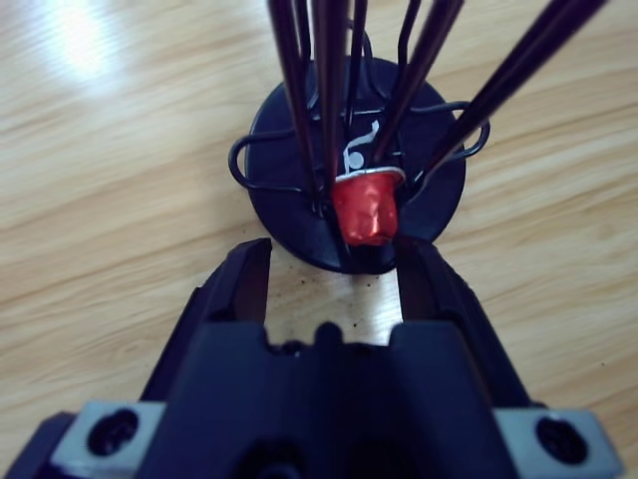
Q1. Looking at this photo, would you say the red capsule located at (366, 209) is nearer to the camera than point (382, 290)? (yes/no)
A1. Yes

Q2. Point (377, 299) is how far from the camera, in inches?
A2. 6.0

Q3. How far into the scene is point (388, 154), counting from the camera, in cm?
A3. 14.4

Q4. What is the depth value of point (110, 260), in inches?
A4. 5.9

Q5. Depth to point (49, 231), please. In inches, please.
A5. 6.0

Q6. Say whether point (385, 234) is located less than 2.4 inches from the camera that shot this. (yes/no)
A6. No

